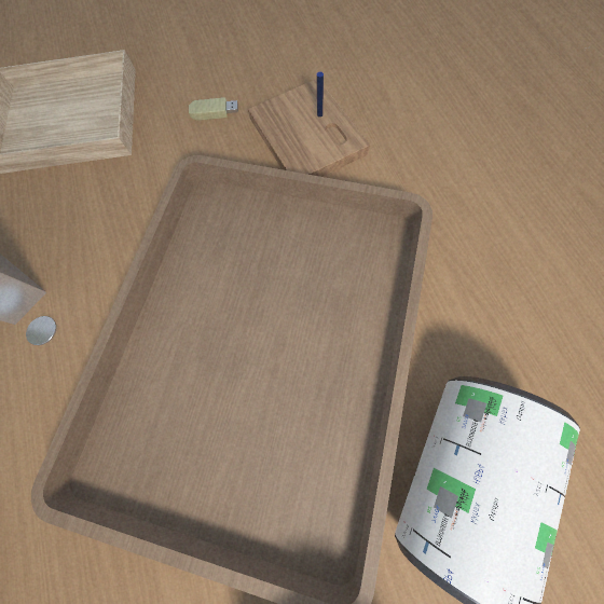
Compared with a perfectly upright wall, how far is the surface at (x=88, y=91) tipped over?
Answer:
90°
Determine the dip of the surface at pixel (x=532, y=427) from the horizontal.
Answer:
3°
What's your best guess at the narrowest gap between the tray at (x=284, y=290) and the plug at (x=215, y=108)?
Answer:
3.0 inches
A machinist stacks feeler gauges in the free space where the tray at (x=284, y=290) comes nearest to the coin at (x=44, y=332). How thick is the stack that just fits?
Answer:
2.5 inches
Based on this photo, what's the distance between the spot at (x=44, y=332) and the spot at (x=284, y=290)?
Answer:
8.3 inches
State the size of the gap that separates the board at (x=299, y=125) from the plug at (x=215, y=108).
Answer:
0.6 inches
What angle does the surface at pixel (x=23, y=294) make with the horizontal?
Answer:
90°
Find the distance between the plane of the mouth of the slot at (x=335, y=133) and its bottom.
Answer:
0.2 inches
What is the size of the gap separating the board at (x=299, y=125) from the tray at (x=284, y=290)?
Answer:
0.2 inches
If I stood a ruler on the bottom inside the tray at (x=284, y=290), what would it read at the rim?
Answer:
1.0 inches
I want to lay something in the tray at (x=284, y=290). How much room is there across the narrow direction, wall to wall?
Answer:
8.3 inches
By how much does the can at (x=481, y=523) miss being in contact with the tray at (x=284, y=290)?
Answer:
0.3 inches
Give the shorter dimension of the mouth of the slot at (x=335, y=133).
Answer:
0.5 inches
